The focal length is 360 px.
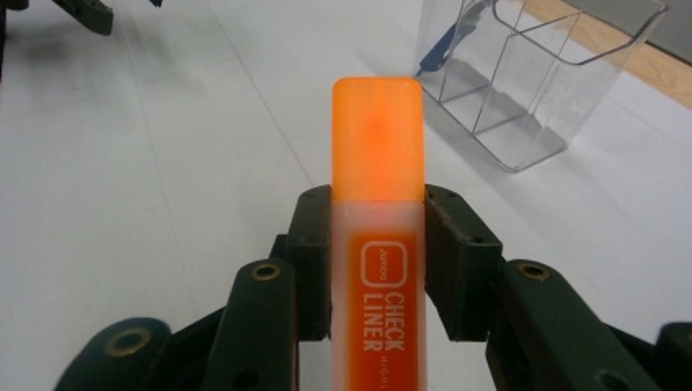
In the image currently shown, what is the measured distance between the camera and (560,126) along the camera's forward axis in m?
0.220

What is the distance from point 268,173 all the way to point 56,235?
13.6cm

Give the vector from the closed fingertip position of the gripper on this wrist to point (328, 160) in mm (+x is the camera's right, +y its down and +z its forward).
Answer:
(-21, -31, 142)

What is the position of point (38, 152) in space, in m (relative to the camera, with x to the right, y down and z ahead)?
(-0.228, -0.032, 0.261)

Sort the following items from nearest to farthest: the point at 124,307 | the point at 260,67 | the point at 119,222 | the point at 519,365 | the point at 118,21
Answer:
1. the point at 519,365
2. the point at 124,307
3. the point at 119,222
4. the point at 260,67
5. the point at 118,21

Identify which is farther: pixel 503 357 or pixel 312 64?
pixel 312 64

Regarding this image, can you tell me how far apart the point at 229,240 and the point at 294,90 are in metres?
0.148

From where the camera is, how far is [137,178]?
0.246 m

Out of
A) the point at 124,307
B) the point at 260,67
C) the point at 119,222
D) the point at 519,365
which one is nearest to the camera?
the point at 519,365

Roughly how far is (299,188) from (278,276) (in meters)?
0.174

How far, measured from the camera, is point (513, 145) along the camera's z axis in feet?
0.764

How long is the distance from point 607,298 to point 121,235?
0.285 m

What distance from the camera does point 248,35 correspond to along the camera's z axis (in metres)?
0.357

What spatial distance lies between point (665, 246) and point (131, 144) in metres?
0.364

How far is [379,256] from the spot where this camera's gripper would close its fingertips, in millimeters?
32

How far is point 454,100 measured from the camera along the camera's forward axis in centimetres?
26.8

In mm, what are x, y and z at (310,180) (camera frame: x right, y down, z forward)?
(-23, -10, 243)

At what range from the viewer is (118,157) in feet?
0.848

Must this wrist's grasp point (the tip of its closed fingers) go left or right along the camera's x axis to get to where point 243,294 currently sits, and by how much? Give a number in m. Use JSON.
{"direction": "left", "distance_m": 0.027}

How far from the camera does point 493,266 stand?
71 millimetres

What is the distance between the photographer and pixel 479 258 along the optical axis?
2.78 inches

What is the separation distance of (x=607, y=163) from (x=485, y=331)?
0.240 meters

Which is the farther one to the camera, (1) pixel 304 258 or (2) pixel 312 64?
(2) pixel 312 64

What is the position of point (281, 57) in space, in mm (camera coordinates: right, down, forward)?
(-60, -129, 332)

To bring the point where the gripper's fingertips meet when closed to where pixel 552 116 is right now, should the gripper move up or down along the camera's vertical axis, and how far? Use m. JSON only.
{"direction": "up", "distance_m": 0.052}

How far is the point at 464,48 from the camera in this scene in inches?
9.31

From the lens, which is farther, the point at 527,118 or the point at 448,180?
the point at 448,180
